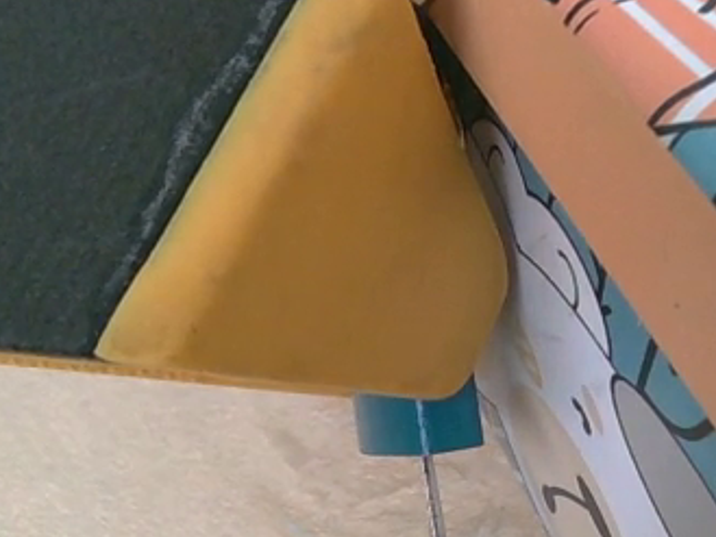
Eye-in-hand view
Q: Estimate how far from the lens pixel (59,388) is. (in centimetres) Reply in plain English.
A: Pixel (59,388) has a depth from the camera of 18.7 centimetres.
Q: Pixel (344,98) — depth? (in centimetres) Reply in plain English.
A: The z-distance from the camera to pixel (344,98) is 6.2 centimetres.
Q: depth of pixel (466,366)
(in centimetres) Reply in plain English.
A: The depth of pixel (466,366) is 8.3 centimetres.
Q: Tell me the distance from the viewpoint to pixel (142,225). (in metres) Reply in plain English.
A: From where the picture was taken, pixel (142,225) is about 0.057 metres away.
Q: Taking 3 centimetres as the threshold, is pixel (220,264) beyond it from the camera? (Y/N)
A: Y
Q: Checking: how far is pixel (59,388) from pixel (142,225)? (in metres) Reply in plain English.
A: As the crow flies, pixel (59,388) to pixel (142,225) is 0.142 metres.
